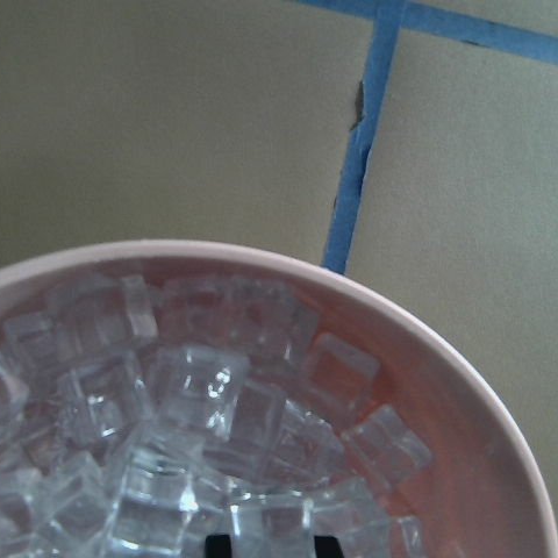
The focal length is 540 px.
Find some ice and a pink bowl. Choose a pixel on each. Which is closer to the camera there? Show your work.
Ice: pixel (385, 450), depth ~ 18.0 cm
Pink bowl: pixel (481, 502), depth ~ 15.7 cm
Depths: 15.7 < 18.0
Closer to the camera: pink bowl
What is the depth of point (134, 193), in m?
0.21
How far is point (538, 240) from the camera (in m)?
0.23
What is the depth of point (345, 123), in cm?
21.5
